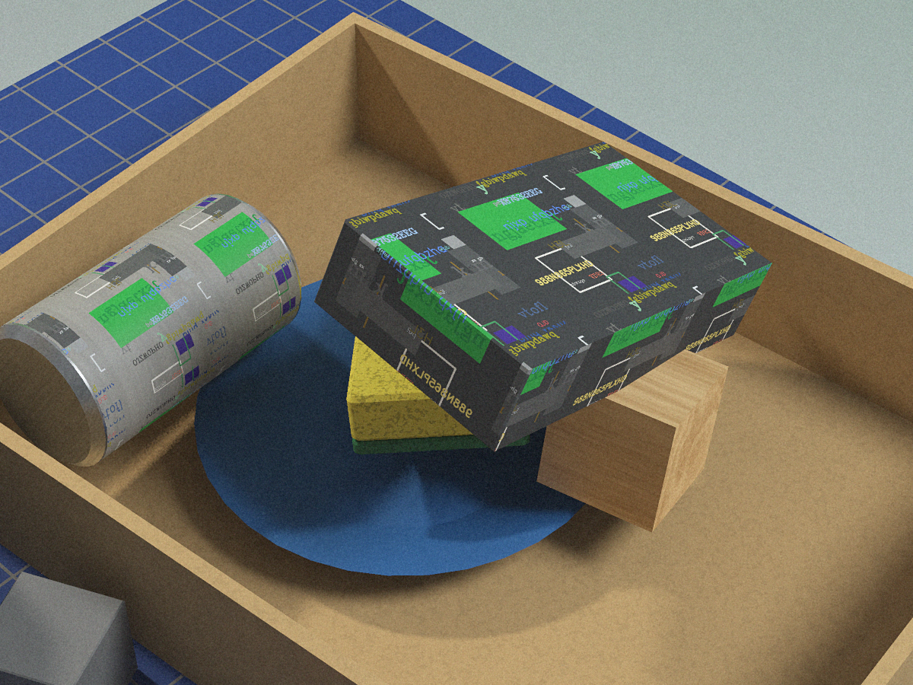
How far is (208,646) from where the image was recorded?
0.70 metres

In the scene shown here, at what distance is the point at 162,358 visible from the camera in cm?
74.7

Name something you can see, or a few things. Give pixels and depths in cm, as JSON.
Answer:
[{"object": "cube", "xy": [638, 441], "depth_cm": 72.4}, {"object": "box", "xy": [538, 288], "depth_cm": 69.2}]

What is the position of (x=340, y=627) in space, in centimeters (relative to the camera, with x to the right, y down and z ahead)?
(-4.6, 11.3, 74.5)

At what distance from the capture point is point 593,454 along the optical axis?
738mm

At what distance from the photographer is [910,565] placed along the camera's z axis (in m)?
0.77

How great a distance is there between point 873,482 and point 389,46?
0.31 m

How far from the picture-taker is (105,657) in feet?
2.29

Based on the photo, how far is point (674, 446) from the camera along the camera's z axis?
0.72 meters

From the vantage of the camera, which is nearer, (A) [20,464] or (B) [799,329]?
(A) [20,464]

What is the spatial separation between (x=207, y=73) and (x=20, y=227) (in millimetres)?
149

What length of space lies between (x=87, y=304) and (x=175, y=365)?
42mm

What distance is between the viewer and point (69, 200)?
3.068 ft

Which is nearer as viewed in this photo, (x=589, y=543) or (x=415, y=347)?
(x=415, y=347)

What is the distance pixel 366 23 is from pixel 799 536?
1.078 feet

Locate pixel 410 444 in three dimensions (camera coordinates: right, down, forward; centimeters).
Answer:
(-1.8, 4.1, 75.5)

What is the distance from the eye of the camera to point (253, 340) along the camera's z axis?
31.14 inches

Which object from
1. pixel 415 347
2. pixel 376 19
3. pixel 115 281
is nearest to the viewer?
pixel 415 347
